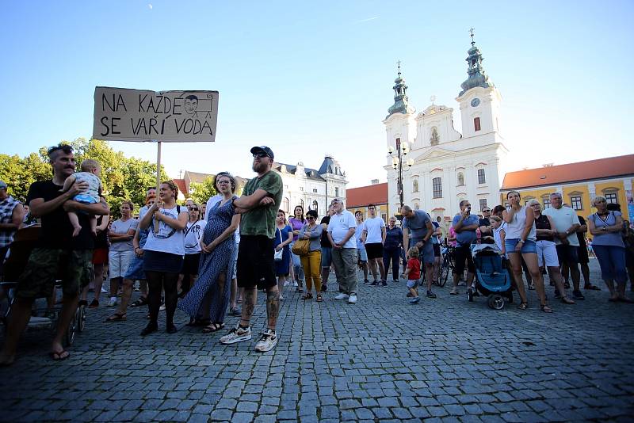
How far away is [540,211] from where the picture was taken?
22.0 ft

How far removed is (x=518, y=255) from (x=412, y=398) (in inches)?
171

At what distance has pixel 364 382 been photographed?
8.15 ft

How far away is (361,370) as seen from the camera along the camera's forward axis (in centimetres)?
272

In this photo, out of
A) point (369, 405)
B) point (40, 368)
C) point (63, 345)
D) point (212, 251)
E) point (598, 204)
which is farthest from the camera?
point (598, 204)

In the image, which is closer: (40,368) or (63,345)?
(40,368)

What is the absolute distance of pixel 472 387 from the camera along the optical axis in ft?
7.80

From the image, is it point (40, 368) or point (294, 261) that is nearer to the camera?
point (40, 368)

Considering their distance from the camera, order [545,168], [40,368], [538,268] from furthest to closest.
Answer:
[545,168], [538,268], [40,368]

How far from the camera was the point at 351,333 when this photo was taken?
386 cm

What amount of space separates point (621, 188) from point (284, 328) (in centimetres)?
5251

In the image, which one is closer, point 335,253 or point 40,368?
point 40,368

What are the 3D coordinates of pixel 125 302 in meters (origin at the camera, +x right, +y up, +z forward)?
(-2.90, -1.39, 4.64)

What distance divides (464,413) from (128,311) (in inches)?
209

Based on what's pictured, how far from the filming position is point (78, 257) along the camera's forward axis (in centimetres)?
325

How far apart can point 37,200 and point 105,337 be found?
1.75m

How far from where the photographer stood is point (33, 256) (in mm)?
3025

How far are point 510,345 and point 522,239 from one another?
2611 mm

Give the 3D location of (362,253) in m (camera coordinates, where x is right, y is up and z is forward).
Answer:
(1.53, -1.40, 10.29)

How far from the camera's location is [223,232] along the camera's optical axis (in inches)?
168

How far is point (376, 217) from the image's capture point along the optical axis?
924 cm

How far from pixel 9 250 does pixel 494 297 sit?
23.8ft

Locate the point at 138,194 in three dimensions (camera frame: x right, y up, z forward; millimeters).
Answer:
(-19082, 1819, 32719)
